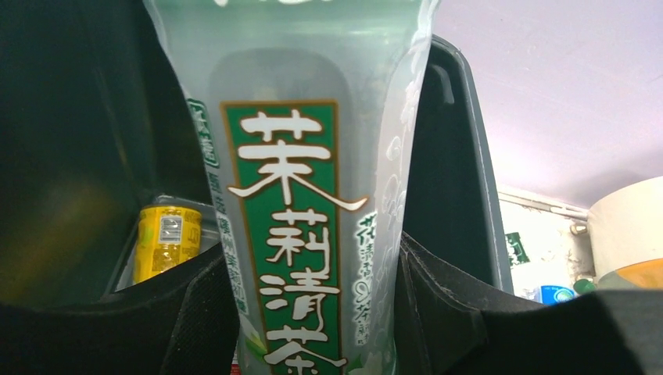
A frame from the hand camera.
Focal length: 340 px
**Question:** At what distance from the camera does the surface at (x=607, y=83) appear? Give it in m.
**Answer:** 0.483

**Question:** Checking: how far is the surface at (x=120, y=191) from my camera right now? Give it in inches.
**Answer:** 13.1

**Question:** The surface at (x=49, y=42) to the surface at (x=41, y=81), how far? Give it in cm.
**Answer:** 2.2

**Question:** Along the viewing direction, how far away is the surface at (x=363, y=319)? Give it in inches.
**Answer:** 3.4

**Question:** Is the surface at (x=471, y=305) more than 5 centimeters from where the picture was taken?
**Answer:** yes

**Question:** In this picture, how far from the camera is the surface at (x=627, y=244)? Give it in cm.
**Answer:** 60.4

